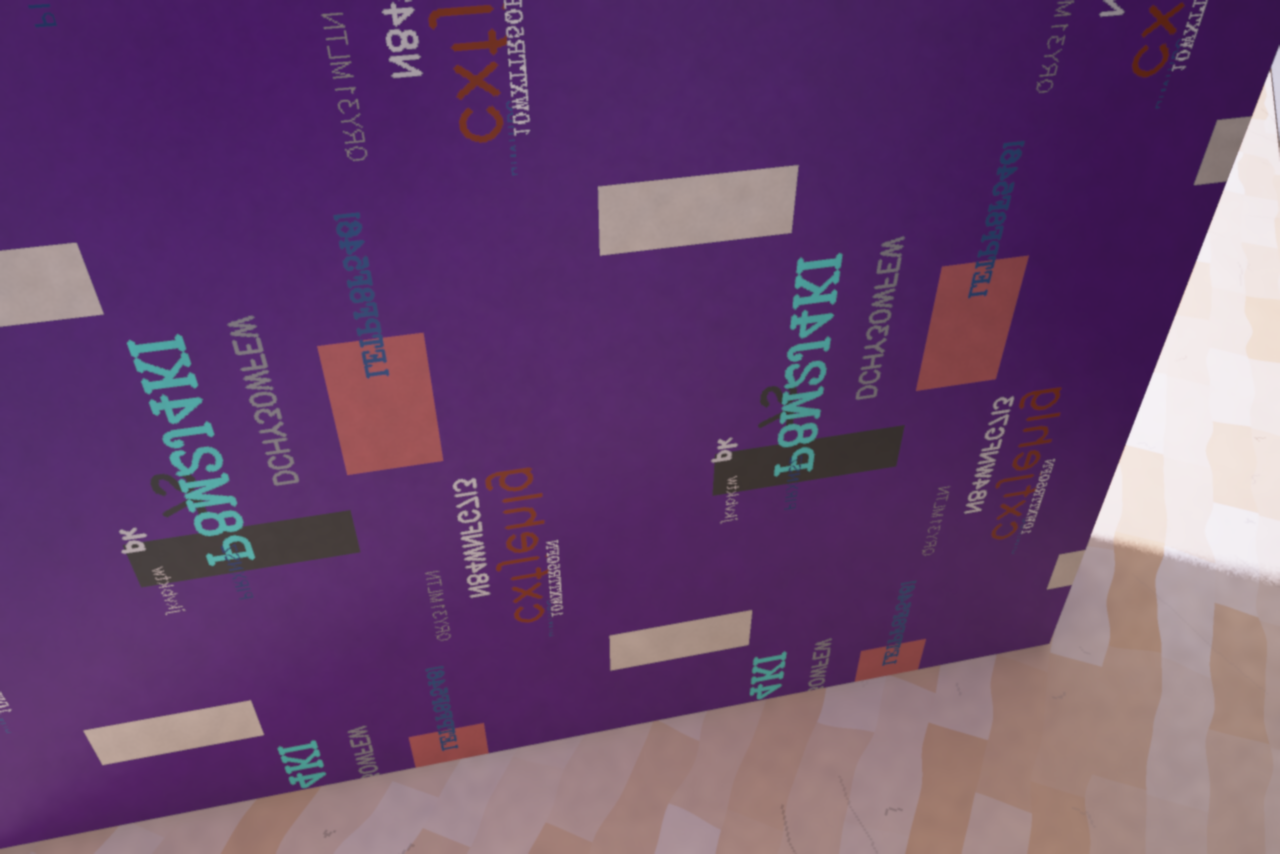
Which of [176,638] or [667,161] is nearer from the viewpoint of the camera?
[667,161]

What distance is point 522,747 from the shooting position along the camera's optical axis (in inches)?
11.37

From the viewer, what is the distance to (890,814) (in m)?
0.27

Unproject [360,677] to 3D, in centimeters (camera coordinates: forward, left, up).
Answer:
(25.6, 6.6, -5.9)

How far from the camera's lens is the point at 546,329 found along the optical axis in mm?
205

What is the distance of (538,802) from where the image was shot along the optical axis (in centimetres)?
27.7

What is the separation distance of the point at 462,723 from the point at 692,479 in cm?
9.3

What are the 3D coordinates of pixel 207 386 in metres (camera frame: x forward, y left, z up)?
(0.196, 0.078, 0.007)

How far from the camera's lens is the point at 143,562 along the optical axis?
0.22 m

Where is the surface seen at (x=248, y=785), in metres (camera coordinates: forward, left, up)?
(0.272, 0.098, -0.090)

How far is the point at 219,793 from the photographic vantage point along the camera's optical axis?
0.891ft

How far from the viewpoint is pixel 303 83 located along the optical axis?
0.17 metres

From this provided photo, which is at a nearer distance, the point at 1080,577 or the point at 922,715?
the point at 922,715

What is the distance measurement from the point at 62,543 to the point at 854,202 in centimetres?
16.5

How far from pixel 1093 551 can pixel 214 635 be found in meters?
0.26

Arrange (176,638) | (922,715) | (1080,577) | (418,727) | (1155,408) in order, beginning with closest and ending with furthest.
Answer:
(176,638) → (418,727) → (922,715) → (1080,577) → (1155,408)

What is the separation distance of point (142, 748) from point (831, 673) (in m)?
0.17

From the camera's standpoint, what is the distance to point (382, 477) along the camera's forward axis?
219 millimetres

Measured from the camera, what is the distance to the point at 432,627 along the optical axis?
0.822 ft

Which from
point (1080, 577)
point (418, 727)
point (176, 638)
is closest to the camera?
point (176, 638)

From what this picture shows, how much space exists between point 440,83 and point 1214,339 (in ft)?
1.21

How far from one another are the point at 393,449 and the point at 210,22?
0.09 m
